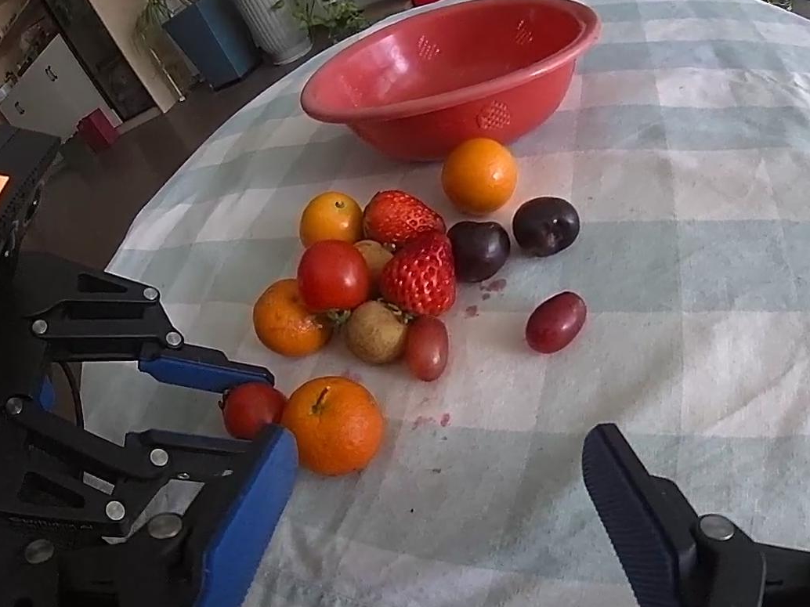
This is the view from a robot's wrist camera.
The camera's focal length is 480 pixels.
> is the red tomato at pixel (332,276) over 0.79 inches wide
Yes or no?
yes
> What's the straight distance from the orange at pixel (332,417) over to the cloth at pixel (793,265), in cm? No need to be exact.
roughly 20 centimeters
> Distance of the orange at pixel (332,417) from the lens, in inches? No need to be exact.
roughly 6 inches
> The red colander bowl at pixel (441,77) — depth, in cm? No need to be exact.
roughly 35 centimeters
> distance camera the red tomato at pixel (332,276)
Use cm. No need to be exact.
roughly 19 centimeters
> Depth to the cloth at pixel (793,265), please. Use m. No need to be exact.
roughly 0.17 meters
